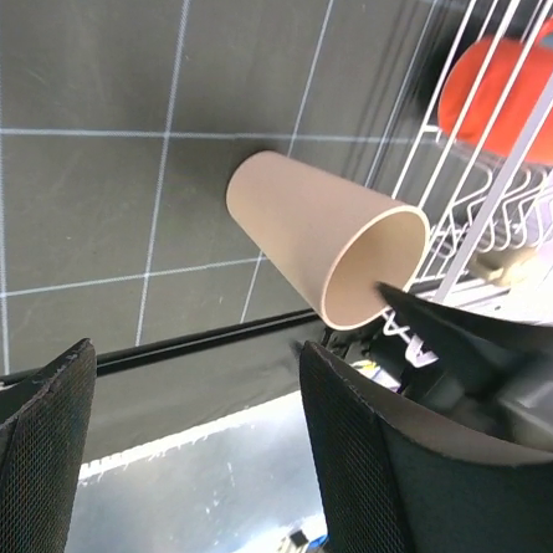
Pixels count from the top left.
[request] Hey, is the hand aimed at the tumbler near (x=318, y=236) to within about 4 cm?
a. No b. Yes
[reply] a
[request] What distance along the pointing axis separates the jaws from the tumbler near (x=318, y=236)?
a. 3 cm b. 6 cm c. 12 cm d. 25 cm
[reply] c
